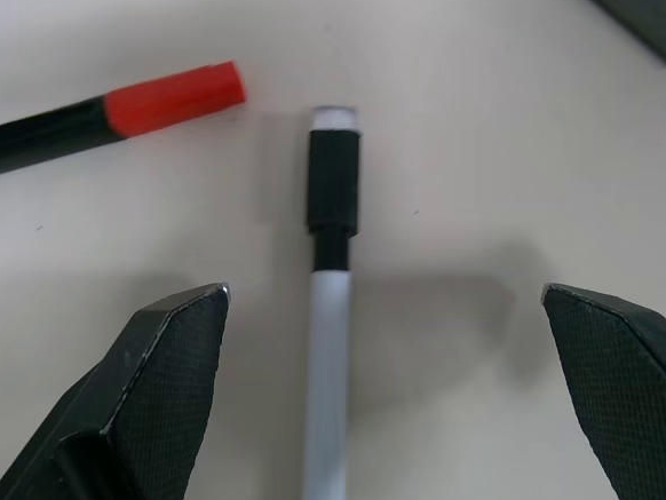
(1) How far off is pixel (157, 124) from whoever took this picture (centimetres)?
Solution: around 12 centimetres
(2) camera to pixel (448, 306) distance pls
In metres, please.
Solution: around 0.11 metres
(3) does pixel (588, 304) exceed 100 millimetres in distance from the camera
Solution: no
